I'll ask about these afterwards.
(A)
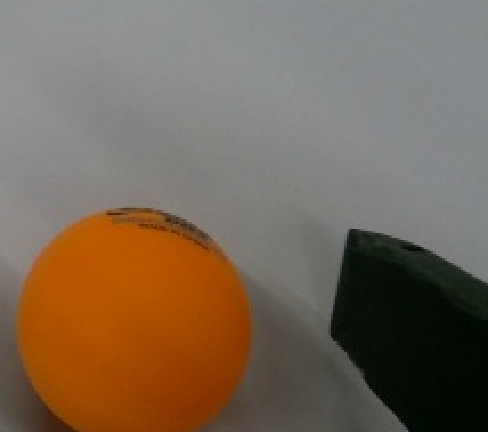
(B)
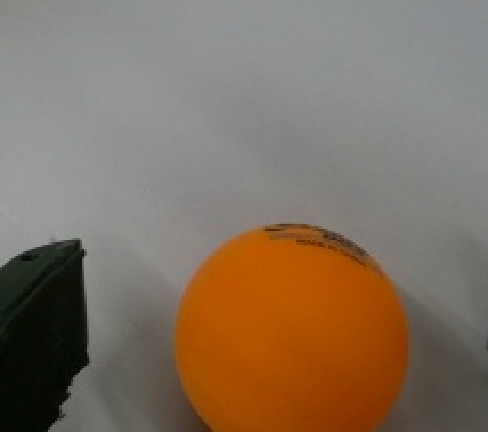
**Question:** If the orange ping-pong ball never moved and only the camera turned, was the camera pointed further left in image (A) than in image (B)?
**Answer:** no

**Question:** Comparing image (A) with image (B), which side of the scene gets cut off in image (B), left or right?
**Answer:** right

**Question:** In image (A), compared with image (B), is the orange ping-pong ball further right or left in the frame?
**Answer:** left

